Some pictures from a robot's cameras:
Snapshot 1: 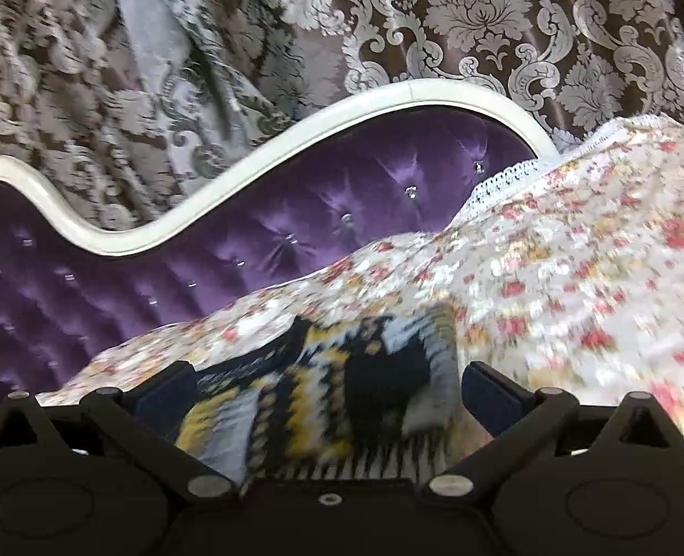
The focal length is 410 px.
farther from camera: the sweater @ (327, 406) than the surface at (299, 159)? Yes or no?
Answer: No
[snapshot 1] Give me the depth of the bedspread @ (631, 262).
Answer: 27.5 cm
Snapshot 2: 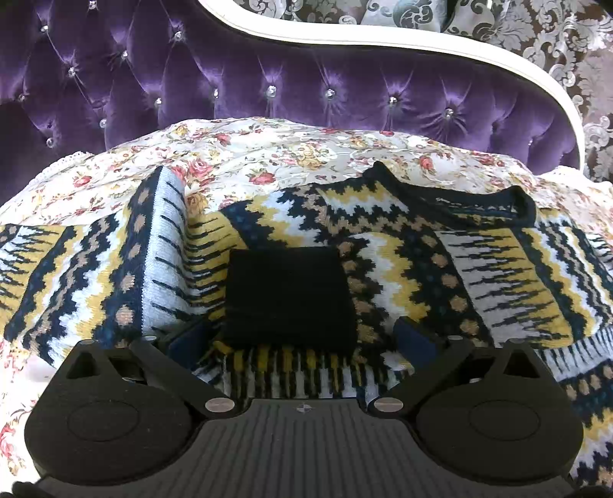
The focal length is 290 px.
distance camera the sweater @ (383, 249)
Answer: 17.4 cm
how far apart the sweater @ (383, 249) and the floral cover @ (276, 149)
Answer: 16.3 cm
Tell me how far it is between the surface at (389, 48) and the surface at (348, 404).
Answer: 45.3 cm
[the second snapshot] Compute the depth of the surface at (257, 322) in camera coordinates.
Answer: 12.8 cm
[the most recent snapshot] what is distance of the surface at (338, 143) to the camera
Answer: 32.0 cm
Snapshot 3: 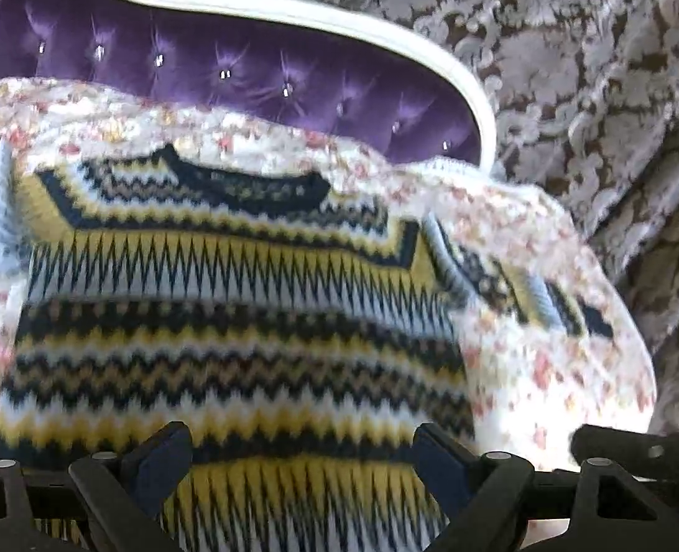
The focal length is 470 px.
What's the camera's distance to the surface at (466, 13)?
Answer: 62.7 cm
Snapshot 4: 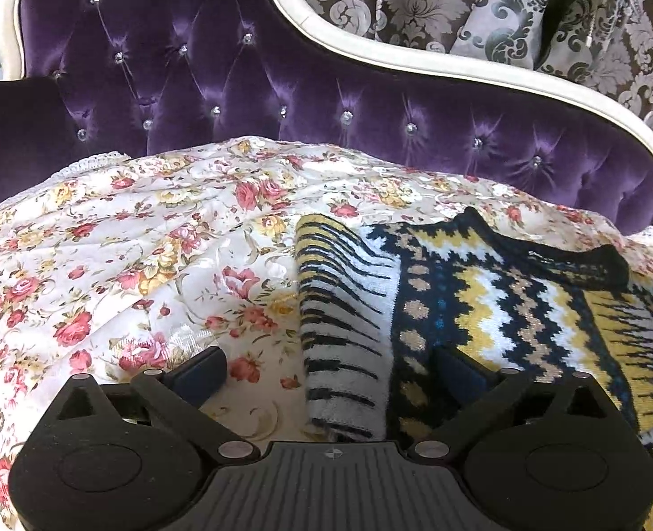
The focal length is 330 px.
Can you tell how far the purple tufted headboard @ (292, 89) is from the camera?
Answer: 40.4 cm
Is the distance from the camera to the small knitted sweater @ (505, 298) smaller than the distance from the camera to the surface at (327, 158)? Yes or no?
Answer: Yes
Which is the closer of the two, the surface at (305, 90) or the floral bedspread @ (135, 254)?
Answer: The floral bedspread @ (135, 254)
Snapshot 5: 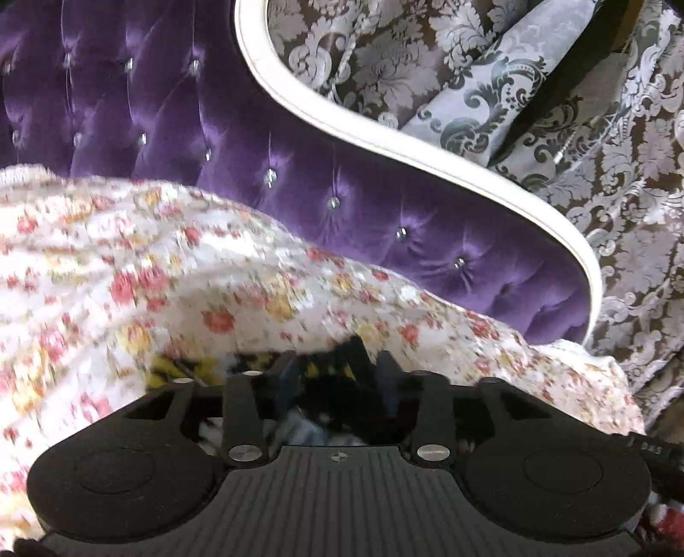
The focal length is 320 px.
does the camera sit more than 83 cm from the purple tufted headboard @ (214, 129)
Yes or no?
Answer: No
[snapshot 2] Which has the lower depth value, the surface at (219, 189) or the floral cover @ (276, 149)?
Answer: The surface at (219, 189)
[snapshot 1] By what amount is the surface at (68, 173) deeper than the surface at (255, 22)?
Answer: 10.3 cm
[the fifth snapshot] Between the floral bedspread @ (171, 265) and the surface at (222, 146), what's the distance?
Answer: 19.5 cm
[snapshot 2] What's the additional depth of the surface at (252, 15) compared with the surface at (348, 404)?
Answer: 26.3 cm
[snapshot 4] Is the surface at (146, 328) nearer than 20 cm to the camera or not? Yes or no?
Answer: Yes
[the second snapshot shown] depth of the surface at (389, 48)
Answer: 32.8 cm
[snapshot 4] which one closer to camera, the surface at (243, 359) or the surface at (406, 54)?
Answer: The surface at (243, 359)
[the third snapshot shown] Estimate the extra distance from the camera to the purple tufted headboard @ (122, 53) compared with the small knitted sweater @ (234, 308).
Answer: 20.4 cm
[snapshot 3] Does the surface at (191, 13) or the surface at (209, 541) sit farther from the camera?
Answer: The surface at (191, 13)
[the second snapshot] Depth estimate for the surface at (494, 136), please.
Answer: 35.9 cm
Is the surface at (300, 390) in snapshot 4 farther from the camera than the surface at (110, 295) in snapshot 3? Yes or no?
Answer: No
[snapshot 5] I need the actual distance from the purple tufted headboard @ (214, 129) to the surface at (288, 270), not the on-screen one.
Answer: 21.0 cm
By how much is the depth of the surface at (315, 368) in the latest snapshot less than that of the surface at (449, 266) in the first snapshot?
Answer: 18.9 cm
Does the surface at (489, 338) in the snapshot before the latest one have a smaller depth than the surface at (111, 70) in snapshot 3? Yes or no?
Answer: Yes
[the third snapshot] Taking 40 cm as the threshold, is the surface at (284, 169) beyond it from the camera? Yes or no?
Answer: Yes
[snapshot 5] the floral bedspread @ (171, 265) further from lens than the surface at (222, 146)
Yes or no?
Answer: No
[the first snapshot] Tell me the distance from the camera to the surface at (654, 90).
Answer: 41.1 cm
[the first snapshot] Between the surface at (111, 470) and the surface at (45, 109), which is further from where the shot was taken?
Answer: The surface at (45, 109)
